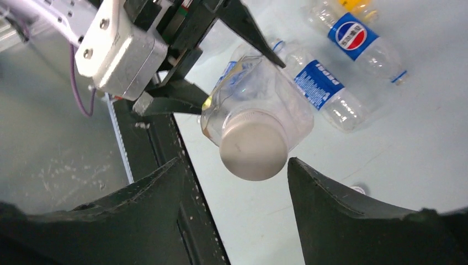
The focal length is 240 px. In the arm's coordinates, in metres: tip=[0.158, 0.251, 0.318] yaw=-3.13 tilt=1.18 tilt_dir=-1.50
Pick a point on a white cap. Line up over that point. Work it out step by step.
White cap: pixel (254, 146)
Going straight down, the gripper lands at: (234, 161)
Gap right in the image ≈ 0.014 m
Gap up in the image ≈ 0.005 m
Image right, in the arm's axes = (cos(yaw), sin(yaw)) = (cos(-3.13), sin(-3.13)) = (-1.000, -0.012)
Image up, in the arm's axes = (-sin(yaw), cos(yaw)) = (0.012, -1.000)
Move = gap right × image right + gap up × image up = 0.014 × (-1.000, -0.012) + 0.005 × (0.012, -1.000) = (-0.014, -0.005) m
Target = tip + move = (0.158, 0.251) + (-0.014, -0.005) = (0.144, 0.246) m
Distance to move = √((-0.014)² + (-0.005)²) = 0.015 m
Lined up before the move (within 0.02 m)? 0.015 < 0.02, so yes
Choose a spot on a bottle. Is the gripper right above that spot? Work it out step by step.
Bottle: pixel (367, 49)
Going straight down, the gripper lands at: (234, 161)
Gap right in the image ≈ 0.207 m
Gap up in the image ≈ 0.246 m
Image right, in the arm's axes = (cos(yaw), sin(yaw)) = (cos(-3.13), sin(-3.13)) = (-1.000, -0.012)
Image up, in the arm's axes = (-sin(yaw), cos(yaw)) = (0.012, -1.000)
Move = gap right × image right + gap up × image up = 0.207 × (-1.000, -0.012) + 0.246 × (0.012, -1.000) = (-0.204, -0.248) m
Target = tip + move = (0.158, 0.251) + (-0.204, -0.248) = (-0.046, 0.003) m
Distance to move = √((-0.204)² + (-0.248)²) = 0.321 m
Lined up (within 0.02 m)? 0.321 ≥ 0.02, so no
